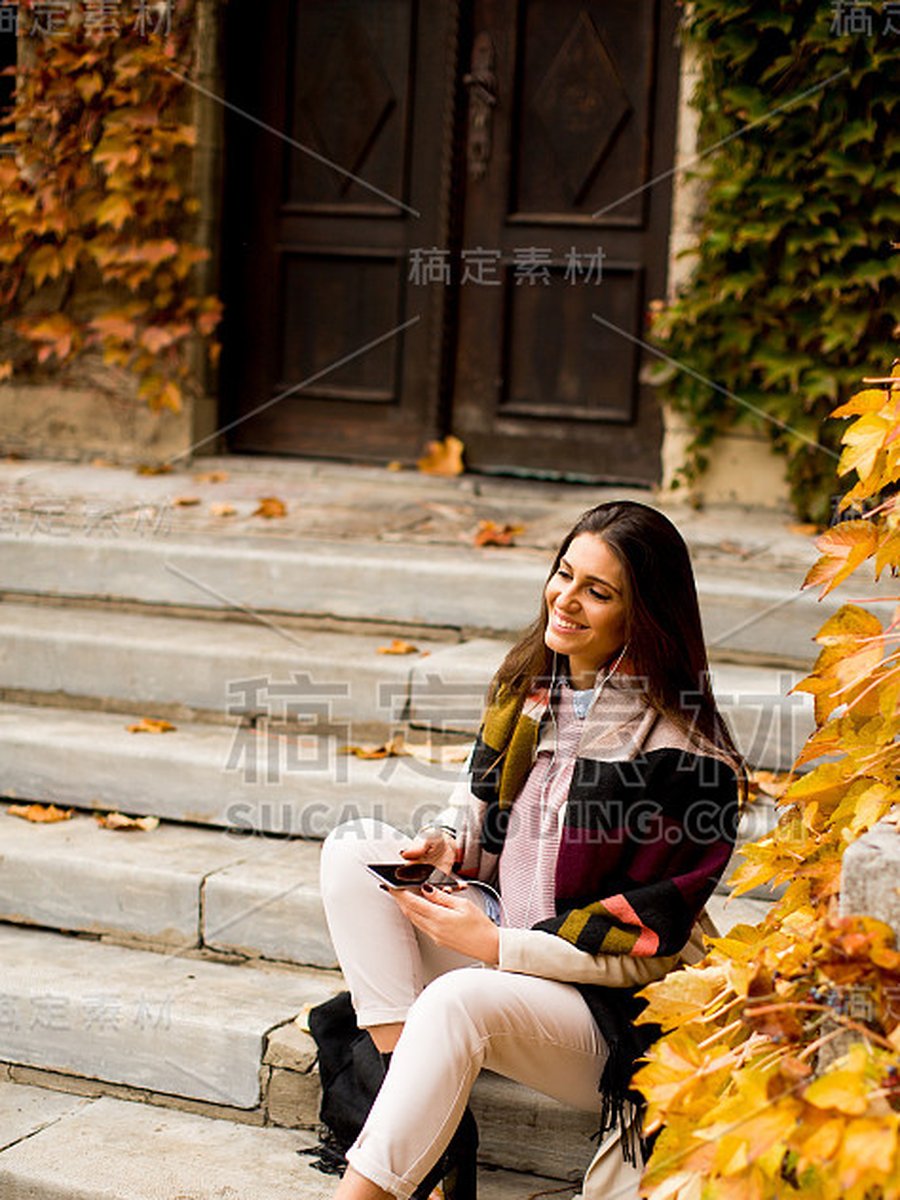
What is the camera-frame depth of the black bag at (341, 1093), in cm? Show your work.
Opposite edges: (346, 992), (341, 1173)
Physical size parallel to the image plane ≈ 32.7 cm
Size in pixels = √((346 − 341)² + (1173 − 992)²) = 181 px
Focal length ≈ 1450 px
Distance = focal length × physical size ÷ size in pixels = 1450 × 32.7 ÷ 181 = 262.0 cm
